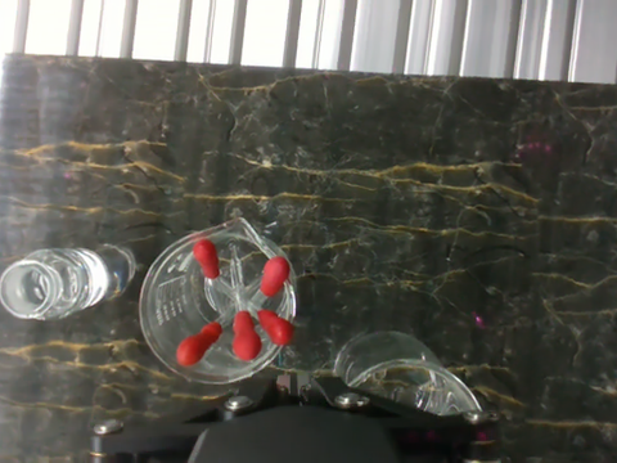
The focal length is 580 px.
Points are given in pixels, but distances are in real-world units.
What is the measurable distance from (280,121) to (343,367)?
0.185 metres

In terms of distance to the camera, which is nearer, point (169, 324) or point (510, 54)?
point (169, 324)

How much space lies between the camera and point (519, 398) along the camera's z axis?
0.422 metres

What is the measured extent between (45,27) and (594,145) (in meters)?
0.407

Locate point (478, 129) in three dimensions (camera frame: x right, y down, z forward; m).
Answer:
(0.123, -0.074, 0.419)

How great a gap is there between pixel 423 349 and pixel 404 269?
0.059 meters

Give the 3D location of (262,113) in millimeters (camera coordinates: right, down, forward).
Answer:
(-33, -86, 422)

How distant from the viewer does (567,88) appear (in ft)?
1.370

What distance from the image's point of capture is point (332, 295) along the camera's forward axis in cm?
42.3

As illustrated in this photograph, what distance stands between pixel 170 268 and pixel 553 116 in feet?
0.943

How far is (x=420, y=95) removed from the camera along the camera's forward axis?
0.420 meters

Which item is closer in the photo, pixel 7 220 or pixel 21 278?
pixel 21 278

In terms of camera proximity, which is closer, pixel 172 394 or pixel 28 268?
pixel 28 268

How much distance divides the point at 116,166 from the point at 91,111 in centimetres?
4.4

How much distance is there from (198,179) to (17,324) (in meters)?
0.171

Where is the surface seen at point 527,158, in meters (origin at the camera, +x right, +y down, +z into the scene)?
(0.157, -0.052, 0.419)

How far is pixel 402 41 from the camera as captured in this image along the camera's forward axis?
422 millimetres

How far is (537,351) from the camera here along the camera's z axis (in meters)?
0.421

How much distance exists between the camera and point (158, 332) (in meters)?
0.331

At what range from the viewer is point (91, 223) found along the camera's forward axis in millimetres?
426

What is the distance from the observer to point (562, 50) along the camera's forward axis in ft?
1.375
